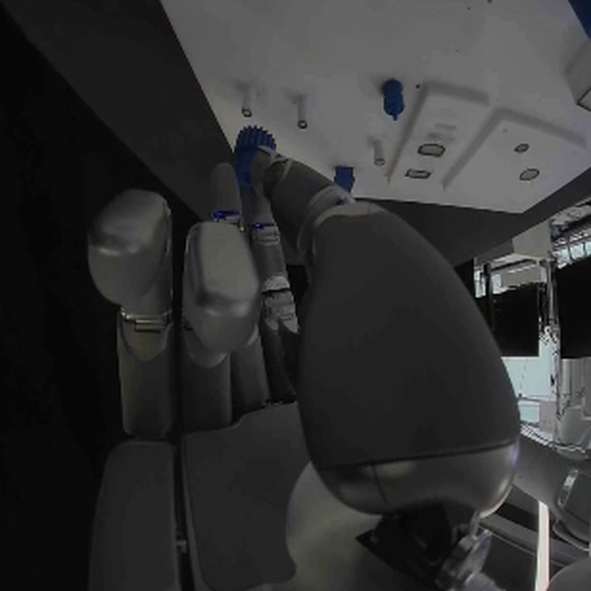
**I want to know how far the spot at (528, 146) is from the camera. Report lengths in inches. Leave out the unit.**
6

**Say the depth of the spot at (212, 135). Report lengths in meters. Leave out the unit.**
0.21

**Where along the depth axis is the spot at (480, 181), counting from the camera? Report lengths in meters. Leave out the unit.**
0.22

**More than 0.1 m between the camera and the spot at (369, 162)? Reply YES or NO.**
YES

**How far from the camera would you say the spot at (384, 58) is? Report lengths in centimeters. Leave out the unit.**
12

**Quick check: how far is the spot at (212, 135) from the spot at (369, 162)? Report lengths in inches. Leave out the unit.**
6

